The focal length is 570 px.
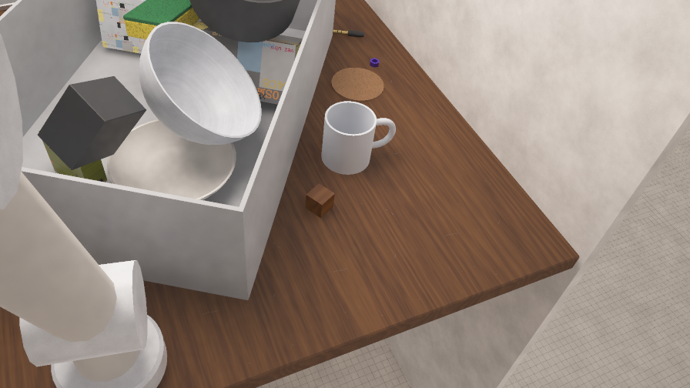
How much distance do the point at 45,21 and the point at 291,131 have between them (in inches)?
16.06

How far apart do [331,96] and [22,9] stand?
0.471 meters

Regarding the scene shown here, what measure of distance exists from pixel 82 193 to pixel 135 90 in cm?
38.8

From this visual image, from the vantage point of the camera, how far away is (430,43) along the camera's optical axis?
1.015m

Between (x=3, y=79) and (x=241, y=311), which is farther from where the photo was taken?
(x=241, y=311)

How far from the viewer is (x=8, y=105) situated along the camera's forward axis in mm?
247

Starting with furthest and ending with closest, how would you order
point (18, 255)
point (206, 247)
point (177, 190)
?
point (177, 190) → point (206, 247) → point (18, 255)

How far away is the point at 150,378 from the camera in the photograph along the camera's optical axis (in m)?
0.598

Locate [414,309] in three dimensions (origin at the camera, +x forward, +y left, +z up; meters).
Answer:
(0.718, -0.087, -0.145)

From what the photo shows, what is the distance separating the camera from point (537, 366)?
159.6 cm

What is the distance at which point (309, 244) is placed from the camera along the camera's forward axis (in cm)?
77.0

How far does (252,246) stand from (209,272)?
0.194ft

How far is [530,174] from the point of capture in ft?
2.795

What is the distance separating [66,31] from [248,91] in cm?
31.8

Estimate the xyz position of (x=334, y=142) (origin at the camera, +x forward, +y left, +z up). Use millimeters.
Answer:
(822, 15, 74)

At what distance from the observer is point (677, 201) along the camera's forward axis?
2.082 metres

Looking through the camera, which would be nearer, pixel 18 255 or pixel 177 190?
pixel 18 255

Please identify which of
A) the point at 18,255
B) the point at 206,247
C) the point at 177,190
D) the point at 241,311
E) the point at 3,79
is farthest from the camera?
the point at 177,190

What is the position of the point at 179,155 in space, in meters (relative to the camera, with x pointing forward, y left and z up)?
(0.847, 0.244, 0.056)

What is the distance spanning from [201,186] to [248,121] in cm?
11.7

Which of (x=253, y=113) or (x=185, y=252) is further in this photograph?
(x=253, y=113)

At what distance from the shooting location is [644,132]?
651 mm

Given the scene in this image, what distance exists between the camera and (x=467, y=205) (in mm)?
843
